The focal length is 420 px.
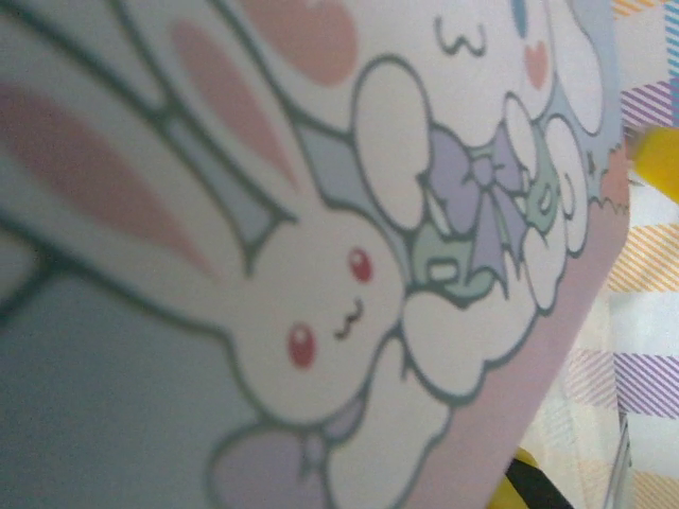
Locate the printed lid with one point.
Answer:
[318, 265]

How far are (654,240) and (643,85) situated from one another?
197 mm

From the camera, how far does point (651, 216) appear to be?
1.756 ft

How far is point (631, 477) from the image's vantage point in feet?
1.930

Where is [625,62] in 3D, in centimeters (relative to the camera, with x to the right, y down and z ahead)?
(37.3, -24.8, 52.7)

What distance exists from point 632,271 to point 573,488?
0.339 m

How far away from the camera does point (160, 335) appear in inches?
1.23

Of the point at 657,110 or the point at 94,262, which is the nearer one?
the point at 94,262

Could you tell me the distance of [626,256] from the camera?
1.838 feet

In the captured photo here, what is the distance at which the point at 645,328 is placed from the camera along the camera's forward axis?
22.01 inches

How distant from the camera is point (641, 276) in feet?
1.815

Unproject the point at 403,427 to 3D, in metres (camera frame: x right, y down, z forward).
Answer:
(0.008, 0.018, 0.045)

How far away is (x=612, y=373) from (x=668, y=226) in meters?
0.201

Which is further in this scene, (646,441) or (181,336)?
(646,441)

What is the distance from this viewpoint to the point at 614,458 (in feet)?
1.648

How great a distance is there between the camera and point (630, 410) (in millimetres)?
586

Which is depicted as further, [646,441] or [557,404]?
[646,441]

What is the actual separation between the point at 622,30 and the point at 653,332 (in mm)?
396
